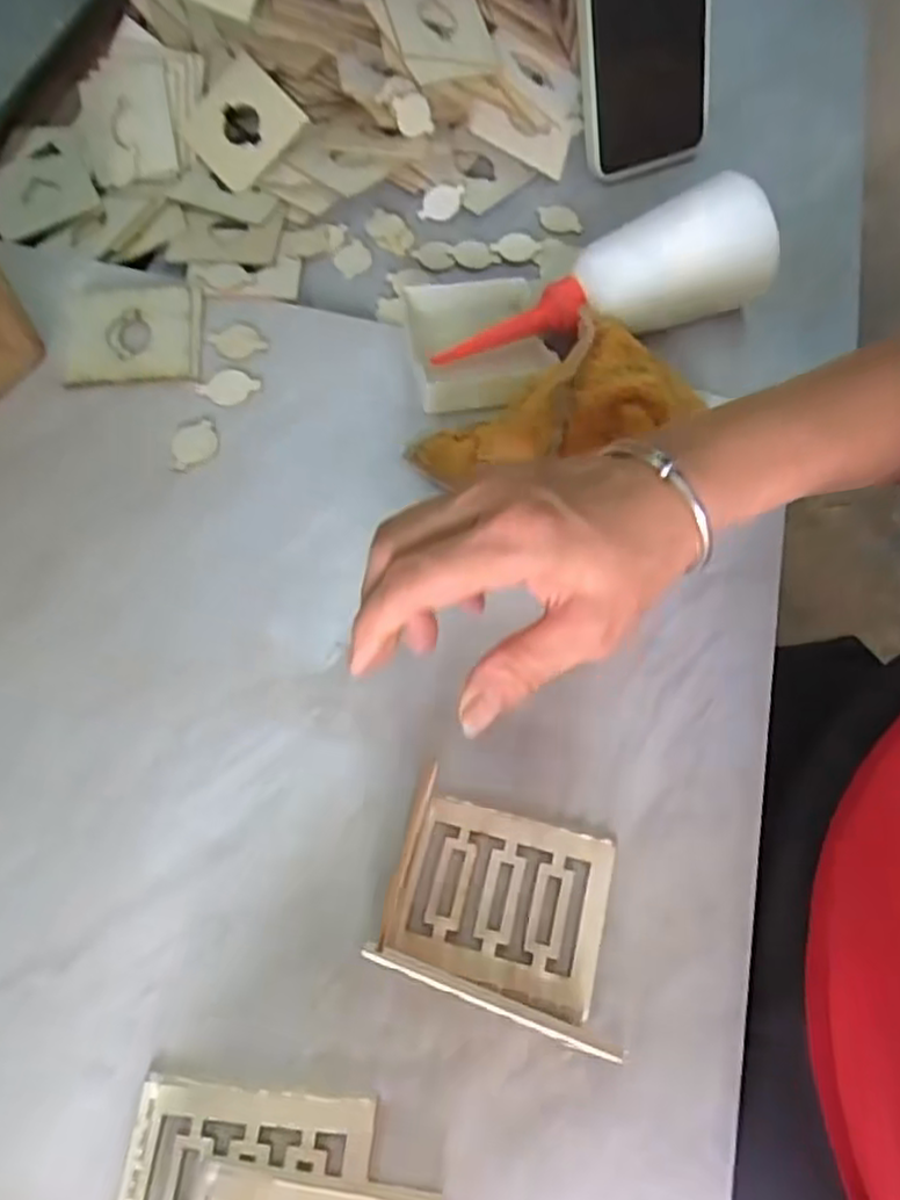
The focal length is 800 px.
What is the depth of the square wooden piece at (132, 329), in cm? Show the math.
Endpoints: (64, 335), (201, 335)
Actual span: about 7.4 cm
Apparent span = 201 - 64 = 137 px
Distance = focal length * actual span / apparent span = 800 * 7.4 / 137 = 43.2 cm
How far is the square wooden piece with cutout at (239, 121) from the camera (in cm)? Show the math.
Endpoints: (279, 86), (204, 163)
Actual span: about 6.7 cm
Apparent span = sqrt((279 - 204)^2 + (163 - 86)^2) = 107 px
Distance = focal length * actual span / apparent span = 800 * 6.7 / 107 = 50.1 cm
